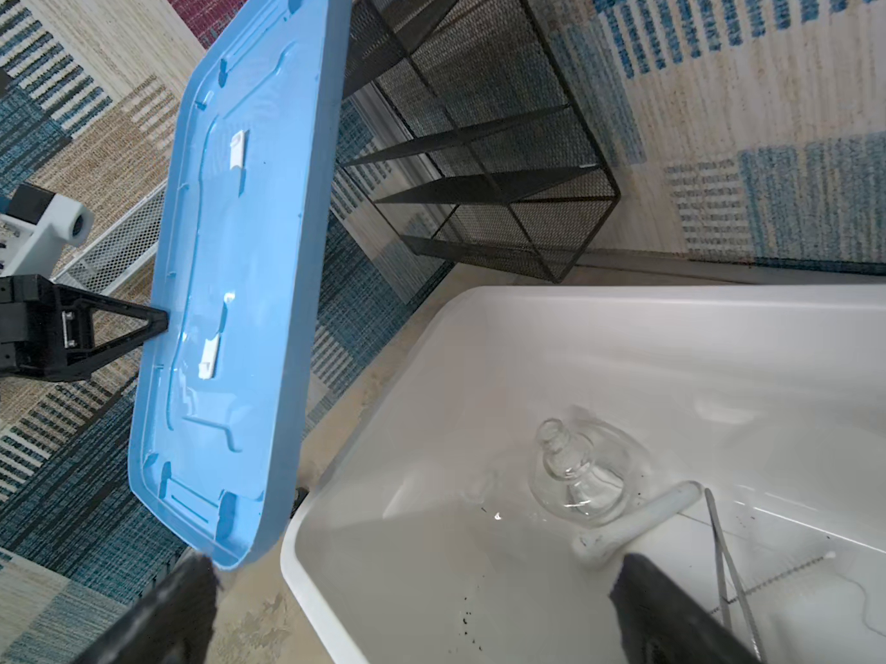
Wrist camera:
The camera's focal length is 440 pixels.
Suppose the picture is reflected across a vertical line. Would the white pestle then sit to the left or right of the lid? left
Which way would a fan aimed from the white pestle at the lid push the air, left or right as seen by the camera? left
Suppose the wrist-camera picture is spun 180 degrees. Of the white pestle or the lid, which ends up closer to the image's top? the white pestle
